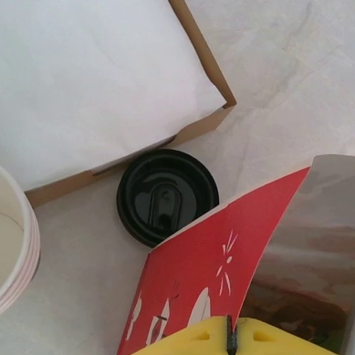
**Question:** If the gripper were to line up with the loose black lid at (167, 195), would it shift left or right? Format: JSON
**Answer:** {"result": "left"}

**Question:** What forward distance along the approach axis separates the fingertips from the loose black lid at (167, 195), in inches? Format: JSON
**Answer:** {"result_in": 9.0}

